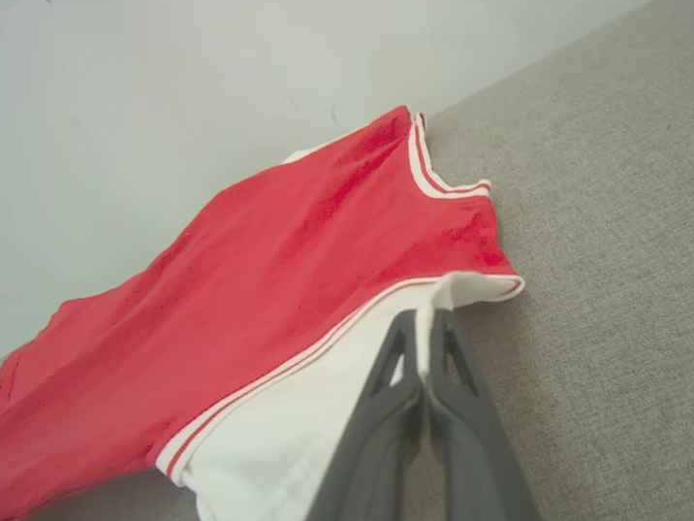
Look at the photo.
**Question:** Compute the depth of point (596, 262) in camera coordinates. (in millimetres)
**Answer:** 188

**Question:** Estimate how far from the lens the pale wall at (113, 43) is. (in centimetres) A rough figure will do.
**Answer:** 55

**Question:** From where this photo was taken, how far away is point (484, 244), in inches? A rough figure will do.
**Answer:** 9

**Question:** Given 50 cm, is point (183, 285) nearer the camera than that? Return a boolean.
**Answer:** True

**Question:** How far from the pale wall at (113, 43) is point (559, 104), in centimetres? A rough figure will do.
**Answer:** 47

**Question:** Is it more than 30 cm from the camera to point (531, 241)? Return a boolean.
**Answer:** False

